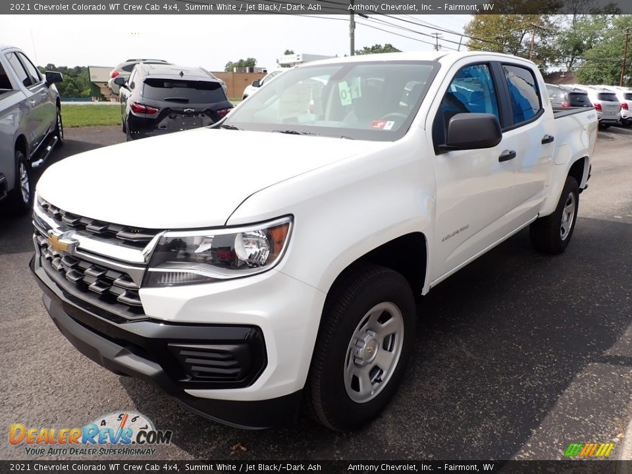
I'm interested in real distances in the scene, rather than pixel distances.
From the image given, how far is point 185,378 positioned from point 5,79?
6.19m

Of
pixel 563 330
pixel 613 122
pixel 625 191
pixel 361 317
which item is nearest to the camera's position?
pixel 361 317

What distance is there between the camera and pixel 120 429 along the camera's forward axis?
2441 millimetres

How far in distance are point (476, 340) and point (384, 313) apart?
3.89ft

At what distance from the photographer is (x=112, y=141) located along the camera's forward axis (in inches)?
432

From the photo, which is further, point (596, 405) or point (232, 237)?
point (596, 405)

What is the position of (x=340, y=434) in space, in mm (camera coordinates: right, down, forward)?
(123, 982, 2404)

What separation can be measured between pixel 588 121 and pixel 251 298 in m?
4.67

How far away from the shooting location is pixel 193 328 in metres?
1.79

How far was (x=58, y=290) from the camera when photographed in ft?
7.18

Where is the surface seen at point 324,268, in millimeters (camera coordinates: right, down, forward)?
(35, 127, 1932)

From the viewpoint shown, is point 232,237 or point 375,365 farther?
point 375,365

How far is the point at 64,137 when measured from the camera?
11141 mm

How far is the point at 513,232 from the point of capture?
12.9ft

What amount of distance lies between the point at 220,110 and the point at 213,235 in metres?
6.77

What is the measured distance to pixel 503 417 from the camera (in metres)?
2.55

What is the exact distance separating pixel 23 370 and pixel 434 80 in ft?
9.87

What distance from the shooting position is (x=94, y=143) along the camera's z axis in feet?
35.0

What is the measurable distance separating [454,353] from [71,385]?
2.33 meters

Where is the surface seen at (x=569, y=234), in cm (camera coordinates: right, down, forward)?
(268, -3, 512)

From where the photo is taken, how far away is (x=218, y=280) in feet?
5.90

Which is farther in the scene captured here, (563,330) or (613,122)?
(613,122)

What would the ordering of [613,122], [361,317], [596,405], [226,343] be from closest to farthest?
1. [226,343]
2. [361,317]
3. [596,405]
4. [613,122]
